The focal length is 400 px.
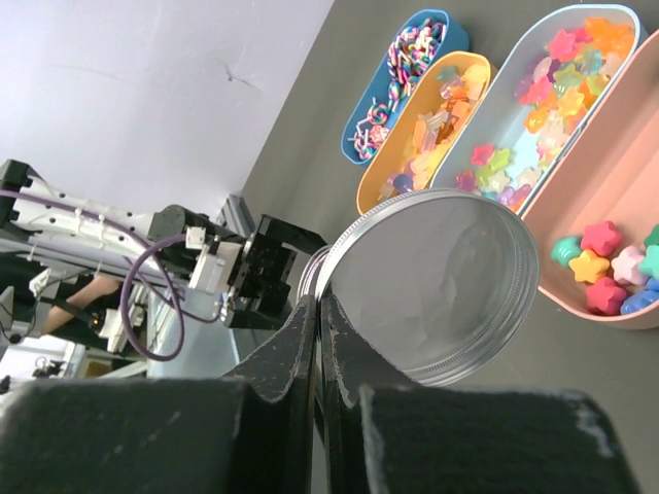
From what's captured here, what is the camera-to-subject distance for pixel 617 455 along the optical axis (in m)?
0.032

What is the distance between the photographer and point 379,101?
525 mm

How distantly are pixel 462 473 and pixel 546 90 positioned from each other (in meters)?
0.369

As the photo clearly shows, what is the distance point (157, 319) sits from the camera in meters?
1.278

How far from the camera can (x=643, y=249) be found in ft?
0.811

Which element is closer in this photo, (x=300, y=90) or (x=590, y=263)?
(x=590, y=263)

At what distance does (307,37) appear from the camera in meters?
0.907

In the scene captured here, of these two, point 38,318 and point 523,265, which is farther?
point 38,318

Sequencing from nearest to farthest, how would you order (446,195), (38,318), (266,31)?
(446,195)
(266,31)
(38,318)

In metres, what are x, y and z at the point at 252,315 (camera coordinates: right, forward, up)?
(-0.091, 0.481, -0.077)

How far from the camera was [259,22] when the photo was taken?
865 mm

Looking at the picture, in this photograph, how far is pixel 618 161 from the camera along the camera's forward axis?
276mm

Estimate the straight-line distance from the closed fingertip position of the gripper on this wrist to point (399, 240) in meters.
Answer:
0.038

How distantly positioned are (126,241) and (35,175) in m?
0.146

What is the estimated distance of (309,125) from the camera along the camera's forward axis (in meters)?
0.747

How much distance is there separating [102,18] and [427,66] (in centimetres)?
69.5

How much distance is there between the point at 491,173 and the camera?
360 millimetres

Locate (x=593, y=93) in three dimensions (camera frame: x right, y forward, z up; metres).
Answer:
(0.193, 0.292, 0.115)

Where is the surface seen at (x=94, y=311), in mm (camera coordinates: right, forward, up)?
(-909, 1546, -235)

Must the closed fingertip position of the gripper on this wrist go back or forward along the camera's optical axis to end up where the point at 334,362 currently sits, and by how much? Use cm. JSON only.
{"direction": "back", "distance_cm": 6.2}

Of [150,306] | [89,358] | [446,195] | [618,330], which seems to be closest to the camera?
[446,195]

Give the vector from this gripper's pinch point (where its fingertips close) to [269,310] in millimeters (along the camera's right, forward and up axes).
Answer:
(-72, 361, -55)

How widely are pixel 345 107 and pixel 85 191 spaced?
2.144ft

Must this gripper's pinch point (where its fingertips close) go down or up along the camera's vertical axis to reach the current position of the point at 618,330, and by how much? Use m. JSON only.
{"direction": "down", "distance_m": 0.031}

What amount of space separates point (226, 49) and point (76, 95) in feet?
1.054
